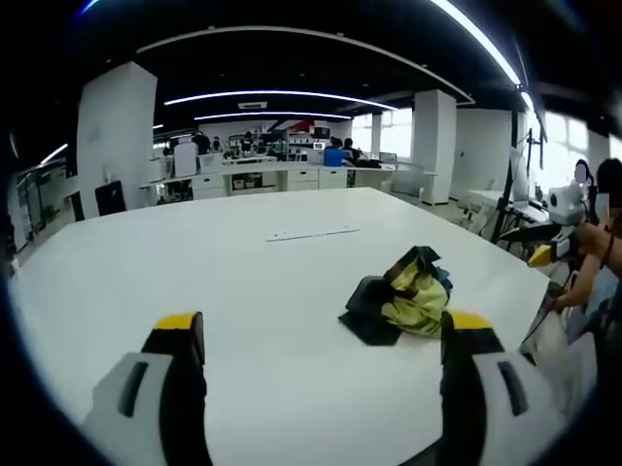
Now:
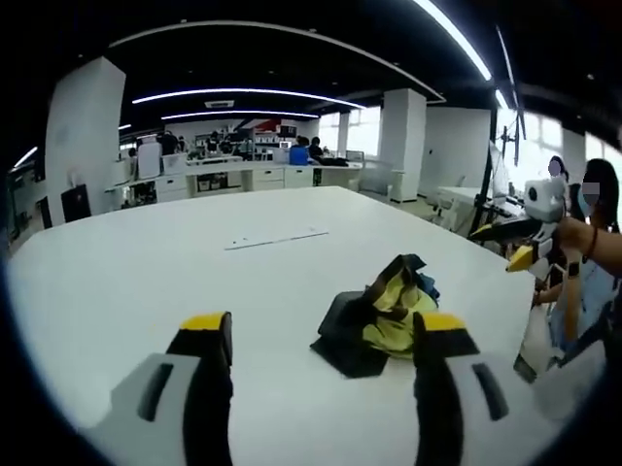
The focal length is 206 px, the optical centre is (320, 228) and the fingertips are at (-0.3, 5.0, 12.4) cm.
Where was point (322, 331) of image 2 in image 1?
[350, 306]
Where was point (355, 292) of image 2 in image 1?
[378, 276]
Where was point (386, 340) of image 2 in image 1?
[400, 315]
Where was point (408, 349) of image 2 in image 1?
[417, 324]
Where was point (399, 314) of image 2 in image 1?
[412, 293]
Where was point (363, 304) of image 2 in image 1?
[383, 284]
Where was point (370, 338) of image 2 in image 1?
[387, 314]
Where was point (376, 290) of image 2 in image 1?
[394, 274]
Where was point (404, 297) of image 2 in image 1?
[418, 282]
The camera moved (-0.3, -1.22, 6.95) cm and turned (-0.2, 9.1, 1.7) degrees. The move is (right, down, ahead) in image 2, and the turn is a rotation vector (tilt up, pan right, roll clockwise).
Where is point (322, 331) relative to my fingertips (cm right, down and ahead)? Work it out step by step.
Match in image 1: (350, 306)
Lens distortion: too large to triangulate
Depth by eye ≈ 24.8 cm
Right of the camera ≈ 0.3 cm
Down from the camera ≈ 13.5 cm
Offset = (right, down, depth) - fingertips = (0.3, 13.5, 24.8) - (-0.3, 5.0, 12.4) = (0.6, 8.5, 12.4) cm
If I closed now, would that point be between the fingertips? no
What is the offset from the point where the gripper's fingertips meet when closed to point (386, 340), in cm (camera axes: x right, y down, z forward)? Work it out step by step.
Match in image 1: (400, 315)
Lens distortion: too large to triangulate
Depth by eye ≈ 22.4 cm
Right of the camera ≈ 8.4 cm
Down from the camera ≈ 14.2 cm
Offset = (right, down, depth) - fingertips = (8.4, 14.2, 22.4) - (-0.3, 5.0, 12.4) = (8.7, 9.2, 10.0) cm
If I closed now, would that point be between the fingertips? no
